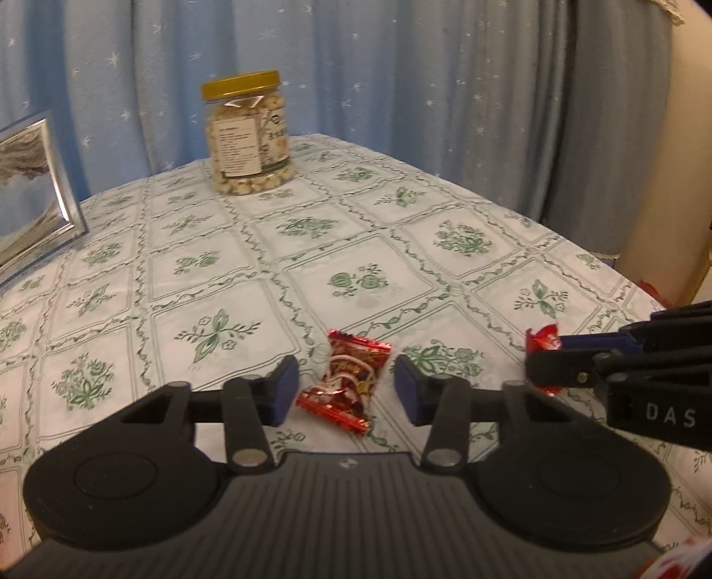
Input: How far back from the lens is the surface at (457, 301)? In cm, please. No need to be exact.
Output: 21 cm.
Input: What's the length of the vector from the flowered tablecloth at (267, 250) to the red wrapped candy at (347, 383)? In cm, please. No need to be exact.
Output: 15 cm.
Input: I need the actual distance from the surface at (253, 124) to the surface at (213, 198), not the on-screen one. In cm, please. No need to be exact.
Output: 10 cm.
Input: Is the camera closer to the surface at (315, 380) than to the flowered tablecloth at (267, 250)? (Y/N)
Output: Y.
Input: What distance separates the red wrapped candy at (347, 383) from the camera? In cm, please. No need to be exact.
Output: 15 cm.
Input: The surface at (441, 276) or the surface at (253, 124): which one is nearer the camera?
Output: The surface at (441, 276).
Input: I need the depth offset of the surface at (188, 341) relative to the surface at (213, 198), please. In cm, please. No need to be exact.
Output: -17 cm.
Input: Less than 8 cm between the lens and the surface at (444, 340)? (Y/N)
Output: N.
